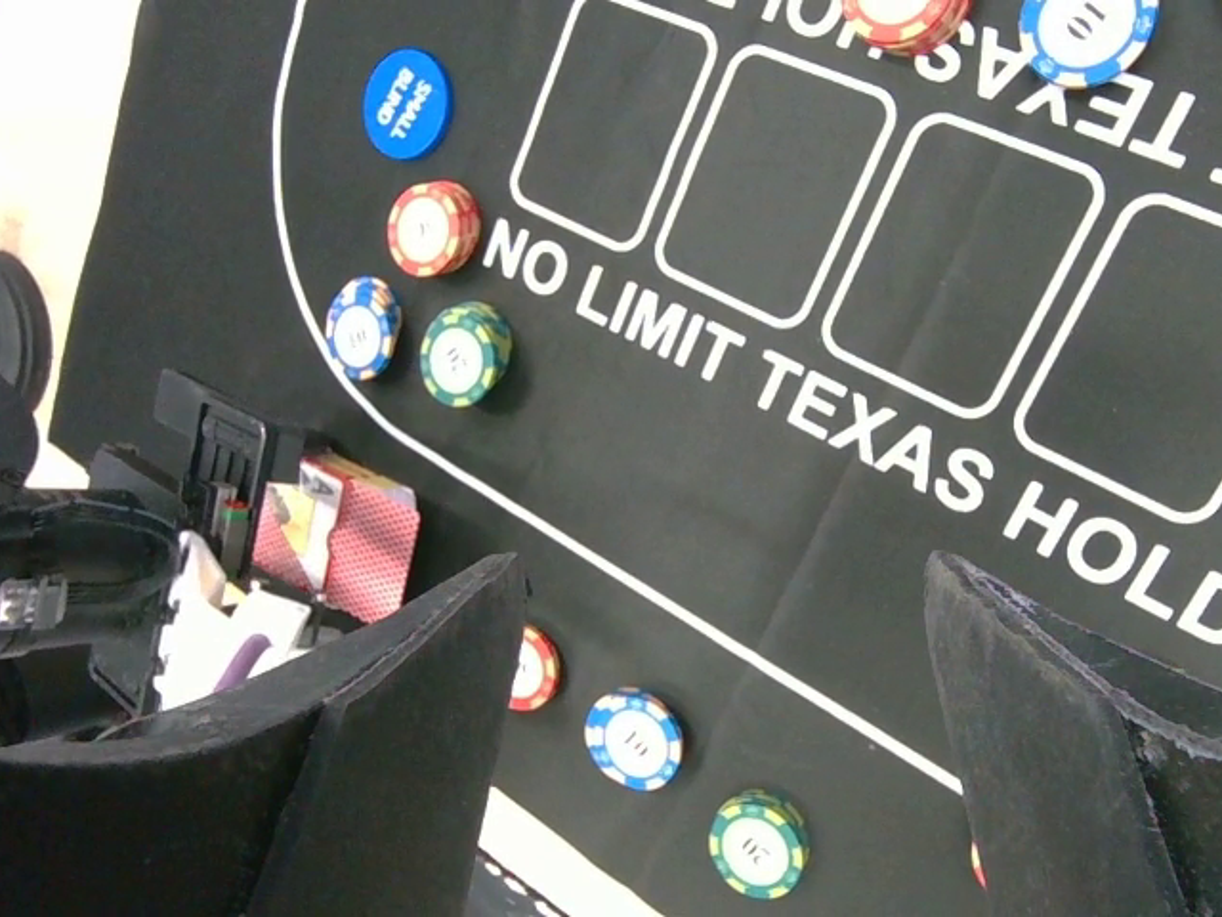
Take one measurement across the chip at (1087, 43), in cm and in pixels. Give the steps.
True span ≈ 3.8 cm
Endpoints: (1022, 43), (1148, 43)
Span in the image = 1148 - 1022 = 126 px
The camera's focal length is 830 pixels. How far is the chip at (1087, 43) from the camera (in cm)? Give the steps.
Depth = focal length × true span / span in the image = 830 × 3.8 / 126 = 25.0 cm
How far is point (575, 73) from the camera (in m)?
0.349
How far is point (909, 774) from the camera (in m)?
0.320
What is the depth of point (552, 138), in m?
0.355
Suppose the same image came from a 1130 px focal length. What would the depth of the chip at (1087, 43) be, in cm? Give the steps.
Depth = focal length × true span / span in the image = 1130 × 3.8 / 126 = 34.1 cm
